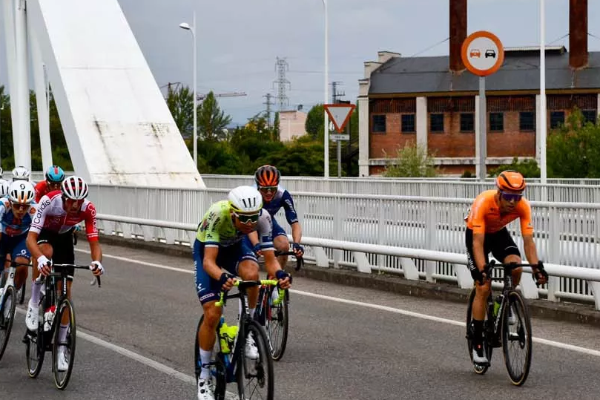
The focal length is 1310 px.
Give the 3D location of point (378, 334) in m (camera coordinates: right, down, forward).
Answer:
(0.76, 1.30, 12.72)

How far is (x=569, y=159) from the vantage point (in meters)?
45.7

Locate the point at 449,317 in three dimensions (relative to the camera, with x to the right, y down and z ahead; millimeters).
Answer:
(1602, 1268, 14171)

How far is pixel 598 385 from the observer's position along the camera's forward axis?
9691 millimetres

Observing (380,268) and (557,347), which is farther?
(380,268)

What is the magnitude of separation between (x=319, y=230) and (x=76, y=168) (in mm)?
13413

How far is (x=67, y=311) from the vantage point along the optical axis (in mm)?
9397

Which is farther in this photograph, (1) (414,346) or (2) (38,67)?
(2) (38,67)

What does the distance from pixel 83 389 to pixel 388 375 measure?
2.33m

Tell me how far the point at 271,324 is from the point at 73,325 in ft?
6.86

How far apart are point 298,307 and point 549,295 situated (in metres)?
2.84

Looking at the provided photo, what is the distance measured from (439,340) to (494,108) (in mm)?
67604

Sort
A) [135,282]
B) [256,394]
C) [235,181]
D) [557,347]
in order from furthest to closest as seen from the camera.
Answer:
[235,181]
[135,282]
[557,347]
[256,394]

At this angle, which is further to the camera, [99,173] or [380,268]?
[99,173]

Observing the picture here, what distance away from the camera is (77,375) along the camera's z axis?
10.1 m

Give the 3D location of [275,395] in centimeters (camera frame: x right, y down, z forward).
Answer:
(-17, 137, 921)

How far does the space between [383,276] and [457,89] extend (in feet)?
205

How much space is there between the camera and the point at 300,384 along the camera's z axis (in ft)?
31.8

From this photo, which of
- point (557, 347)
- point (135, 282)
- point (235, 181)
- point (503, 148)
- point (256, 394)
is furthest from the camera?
point (503, 148)

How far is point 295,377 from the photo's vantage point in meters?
10.0

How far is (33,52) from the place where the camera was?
3759 cm

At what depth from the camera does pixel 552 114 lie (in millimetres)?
78245

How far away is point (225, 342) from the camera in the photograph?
26.8 ft
